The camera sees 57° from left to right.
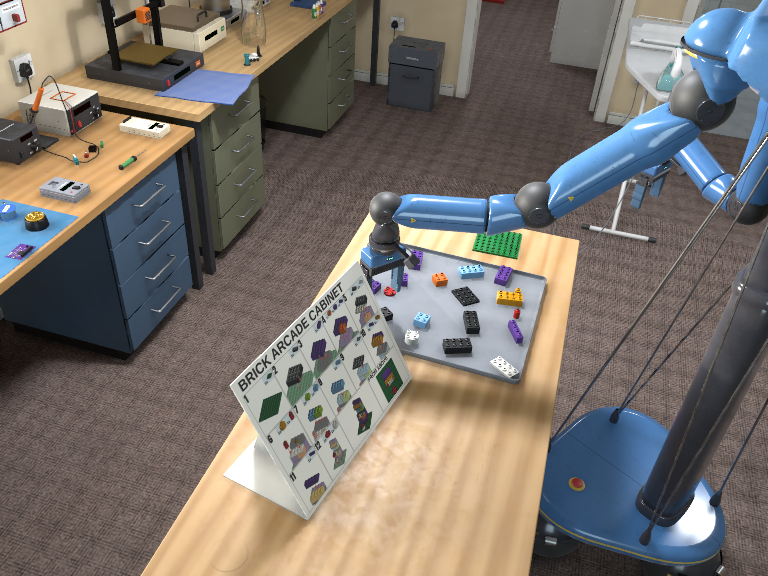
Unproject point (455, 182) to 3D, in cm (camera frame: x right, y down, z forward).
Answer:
(41.1, -60.7, 407.2)

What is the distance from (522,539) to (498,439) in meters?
0.23

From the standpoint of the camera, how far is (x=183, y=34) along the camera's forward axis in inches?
126.28

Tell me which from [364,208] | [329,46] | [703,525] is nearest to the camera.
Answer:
[703,525]

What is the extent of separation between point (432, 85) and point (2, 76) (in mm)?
2767

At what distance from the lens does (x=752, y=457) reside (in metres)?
2.57

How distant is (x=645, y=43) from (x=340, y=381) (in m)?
2.78

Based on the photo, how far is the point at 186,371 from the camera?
2750 millimetres

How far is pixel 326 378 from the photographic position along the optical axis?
1.35 m

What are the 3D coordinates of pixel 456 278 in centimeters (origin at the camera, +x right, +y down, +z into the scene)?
(19.2, -2.5, 187.6)

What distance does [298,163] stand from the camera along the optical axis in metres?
4.14

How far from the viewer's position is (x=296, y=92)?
14.030 feet

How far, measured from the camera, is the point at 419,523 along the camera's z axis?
50.53 inches

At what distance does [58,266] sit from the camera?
100.56 inches

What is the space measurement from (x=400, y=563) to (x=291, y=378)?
0.37 metres

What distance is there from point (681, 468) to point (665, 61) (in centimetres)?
215.7

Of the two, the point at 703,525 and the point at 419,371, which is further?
the point at 703,525

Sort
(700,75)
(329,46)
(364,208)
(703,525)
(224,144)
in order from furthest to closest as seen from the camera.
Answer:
(329,46) → (364,208) → (224,144) → (703,525) → (700,75)

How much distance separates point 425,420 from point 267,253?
2.08 metres

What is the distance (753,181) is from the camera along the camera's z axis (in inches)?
66.06

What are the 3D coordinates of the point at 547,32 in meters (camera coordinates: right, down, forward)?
(1.471, -2.299, 6.371)

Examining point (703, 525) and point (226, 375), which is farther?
point (226, 375)
